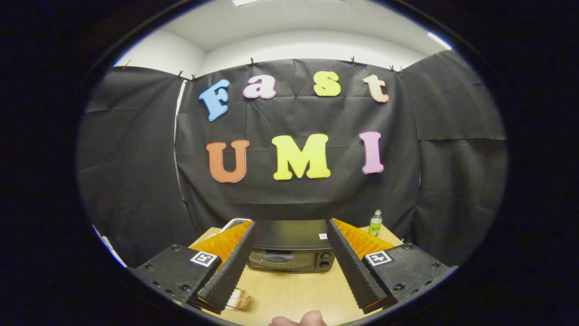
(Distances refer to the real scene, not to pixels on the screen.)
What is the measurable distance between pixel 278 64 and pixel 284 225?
119.1 cm

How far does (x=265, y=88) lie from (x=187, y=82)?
2.889ft

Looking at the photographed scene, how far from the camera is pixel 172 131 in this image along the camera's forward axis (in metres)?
0.812

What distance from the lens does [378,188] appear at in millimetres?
855

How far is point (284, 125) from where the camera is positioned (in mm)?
890

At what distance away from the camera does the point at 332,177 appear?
88.3cm

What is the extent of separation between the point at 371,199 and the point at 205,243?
1.003m

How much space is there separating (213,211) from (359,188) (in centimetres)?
100.9

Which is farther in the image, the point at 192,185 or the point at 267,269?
the point at 192,185

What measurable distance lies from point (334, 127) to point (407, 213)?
0.952 metres

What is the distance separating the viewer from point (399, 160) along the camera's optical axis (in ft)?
2.669

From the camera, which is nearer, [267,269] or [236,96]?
[267,269]

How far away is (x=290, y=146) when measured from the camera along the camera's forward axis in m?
0.898

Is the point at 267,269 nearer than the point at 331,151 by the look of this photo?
Yes

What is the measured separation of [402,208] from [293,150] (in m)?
0.946

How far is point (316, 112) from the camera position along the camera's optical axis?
865mm

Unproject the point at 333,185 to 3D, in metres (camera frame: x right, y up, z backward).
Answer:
(0.249, -0.148, -0.878)

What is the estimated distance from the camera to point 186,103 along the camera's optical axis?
34.41 inches

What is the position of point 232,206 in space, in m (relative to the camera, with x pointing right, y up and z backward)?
(-0.410, -0.318, -0.875)

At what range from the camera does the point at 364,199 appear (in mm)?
866

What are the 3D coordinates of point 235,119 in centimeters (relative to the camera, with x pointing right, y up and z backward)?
(-39.4, 35.5, -89.5)
